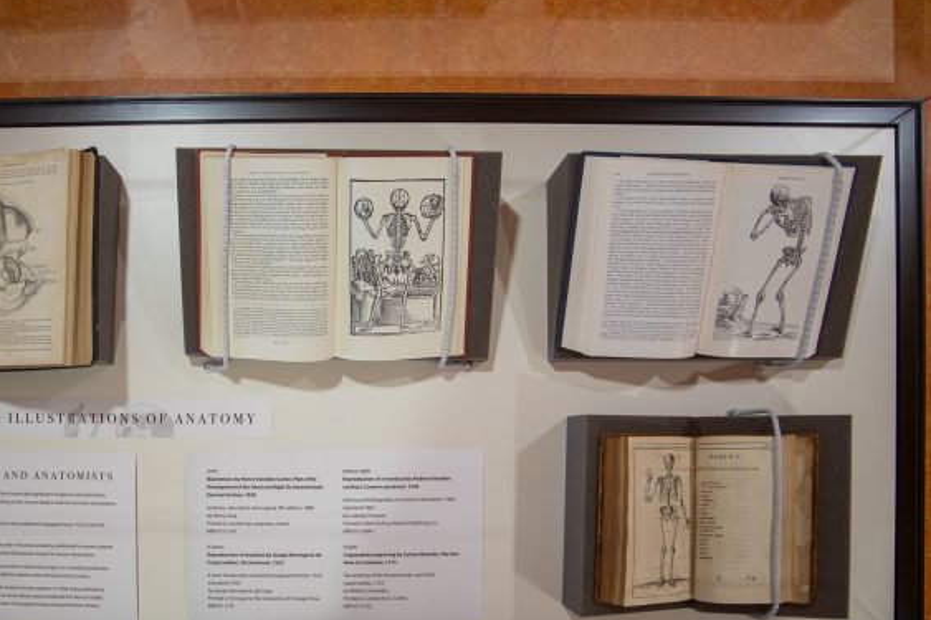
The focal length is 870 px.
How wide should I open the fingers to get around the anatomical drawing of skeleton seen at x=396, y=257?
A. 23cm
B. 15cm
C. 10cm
C
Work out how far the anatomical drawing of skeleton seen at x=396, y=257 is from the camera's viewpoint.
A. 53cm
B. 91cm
B
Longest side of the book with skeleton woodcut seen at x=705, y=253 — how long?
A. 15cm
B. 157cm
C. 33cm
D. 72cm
C
